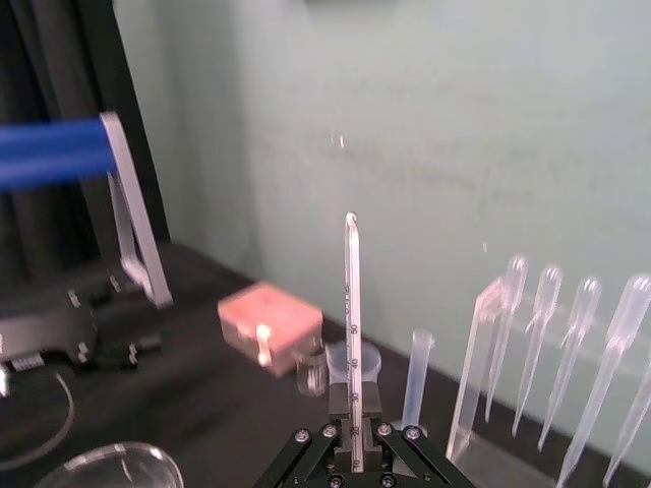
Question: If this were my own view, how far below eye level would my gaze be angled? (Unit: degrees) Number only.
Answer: 26

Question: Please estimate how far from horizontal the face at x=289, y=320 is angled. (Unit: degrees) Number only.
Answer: 0

